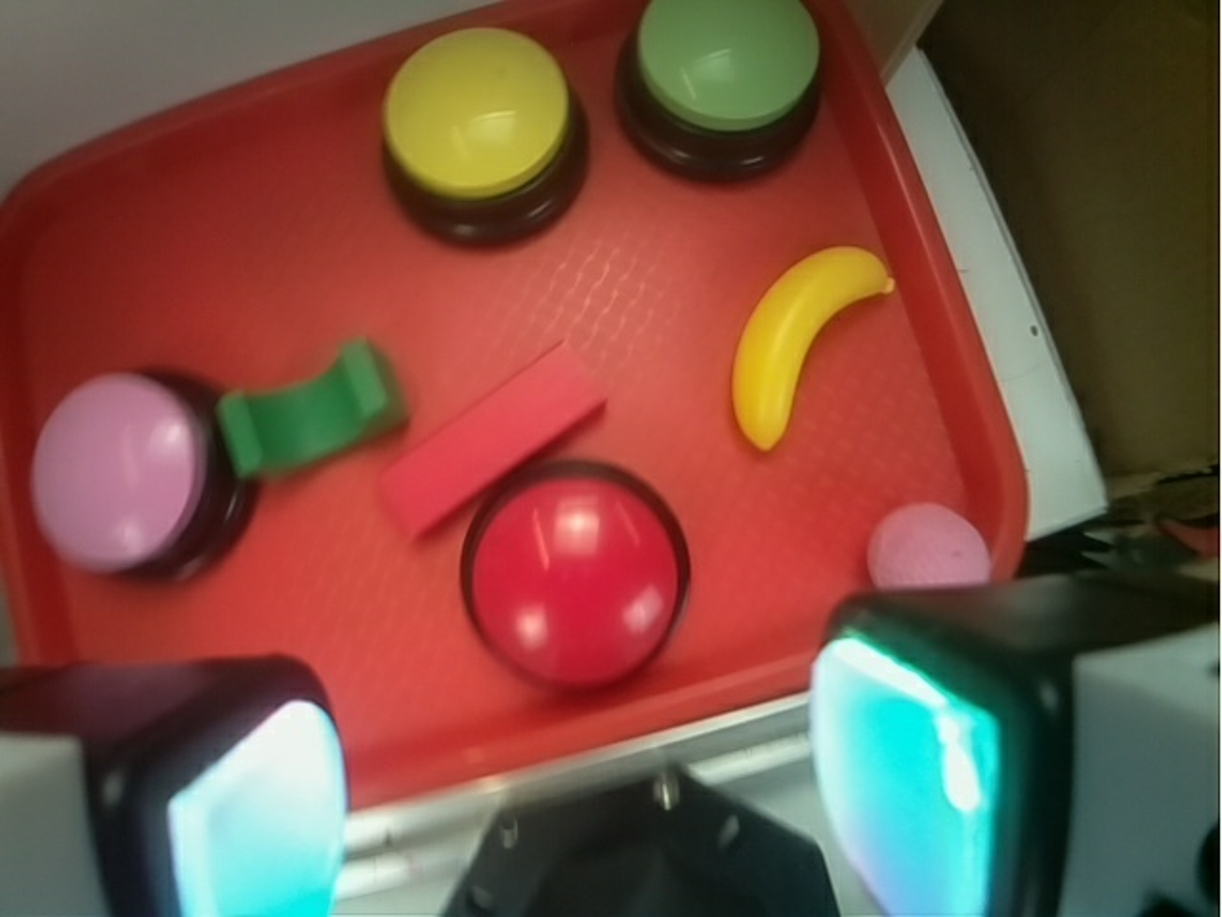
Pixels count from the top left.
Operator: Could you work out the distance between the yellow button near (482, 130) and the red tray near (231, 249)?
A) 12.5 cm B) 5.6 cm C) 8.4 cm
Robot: A
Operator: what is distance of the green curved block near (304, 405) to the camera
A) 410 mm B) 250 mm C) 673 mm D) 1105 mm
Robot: B
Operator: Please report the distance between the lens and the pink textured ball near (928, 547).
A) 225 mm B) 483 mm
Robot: A
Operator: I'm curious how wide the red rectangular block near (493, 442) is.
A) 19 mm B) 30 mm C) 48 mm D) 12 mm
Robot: B
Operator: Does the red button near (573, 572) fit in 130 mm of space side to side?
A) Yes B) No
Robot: A
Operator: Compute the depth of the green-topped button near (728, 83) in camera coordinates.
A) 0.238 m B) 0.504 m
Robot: A
